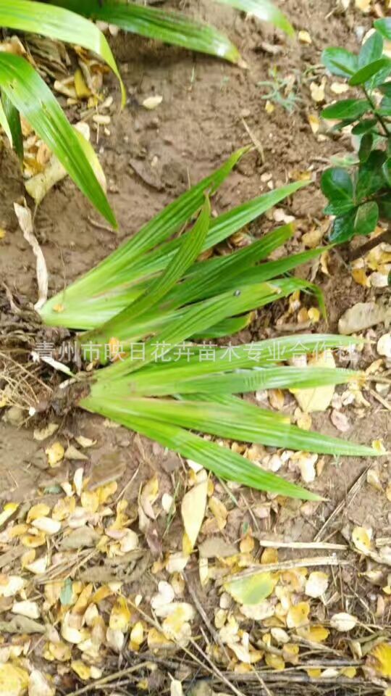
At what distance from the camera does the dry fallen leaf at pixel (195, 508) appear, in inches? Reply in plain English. I'd estimate 34.8 inches.
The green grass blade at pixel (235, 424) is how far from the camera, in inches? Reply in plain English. The depth is 34.4 inches.
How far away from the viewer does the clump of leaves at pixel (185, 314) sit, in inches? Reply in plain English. Roughly 34.0 inches from the viewpoint.
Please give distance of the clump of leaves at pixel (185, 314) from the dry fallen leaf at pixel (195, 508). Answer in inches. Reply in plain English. Straight line: 8.3 inches.
